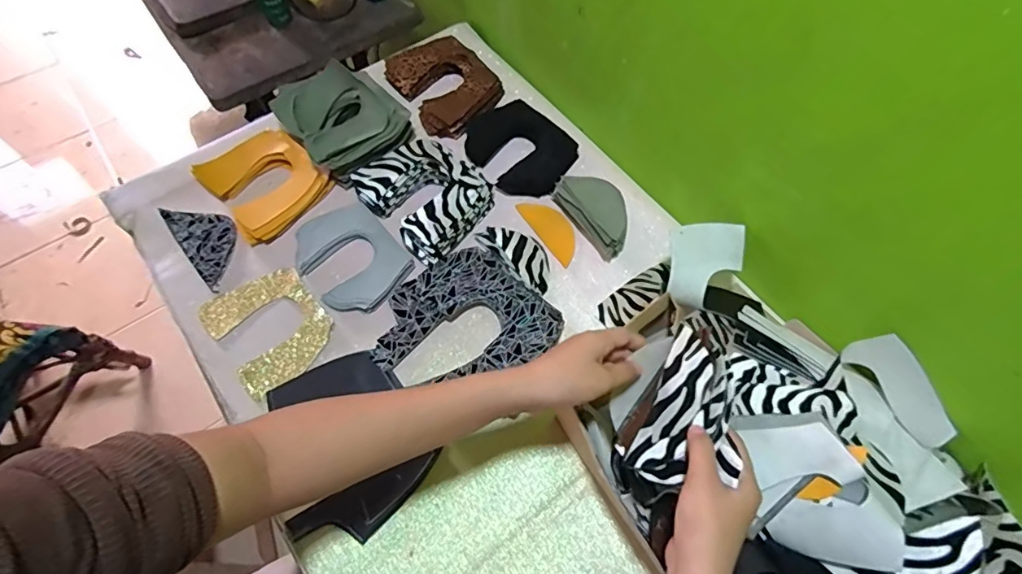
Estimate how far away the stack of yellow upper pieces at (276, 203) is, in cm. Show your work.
Endpoints: (235, 146), (297, 220)
True size: about 13.4 cm
Apparent size = sqrt((297 - 235)^2 + (220 - 146)^2) = 97 px
Focal length: about 510 px
Distance from the camera = focal length * true size / apparent size = 510 * 13.4 / 97 = 70.5 cm
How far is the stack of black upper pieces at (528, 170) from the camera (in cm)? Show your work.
Endpoints: (470, 122), (555, 188)
True size: about 15.6 cm
Apparent size = sqrt((555 - 470)^2 + (188 - 122)^2) = 108 px
Distance from the camera = focal length * true size / apparent size = 510 * 15.6 / 108 = 73.7 cm
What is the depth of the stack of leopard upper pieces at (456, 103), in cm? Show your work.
Endpoints: (396, 53), (459, 134)
True size: about 15.9 cm
Apparent size = sqrt((459 - 396)^2 + (134 - 53)^2) = 103 px
Distance from the camera = focal length * true size / apparent size = 510 * 15.9 / 103 = 78.7 cm
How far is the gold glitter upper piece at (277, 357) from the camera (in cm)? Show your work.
Endpoints: (242, 284), (302, 373)
True size: about 13.2 cm
Apparent size = sqrt((302 - 242)^2 + (373 - 284)^2) = 107 px
Distance from the camera = focal length * true size / apparent size = 510 * 13.2 / 107 = 62.9 cm
